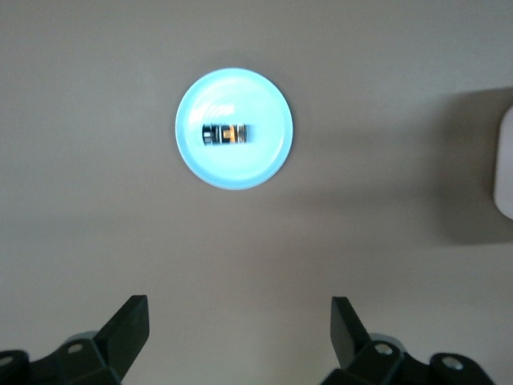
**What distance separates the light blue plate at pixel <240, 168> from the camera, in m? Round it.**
0.51 m

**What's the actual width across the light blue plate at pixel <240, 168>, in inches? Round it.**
7 in

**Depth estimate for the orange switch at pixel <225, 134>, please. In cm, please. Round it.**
48 cm

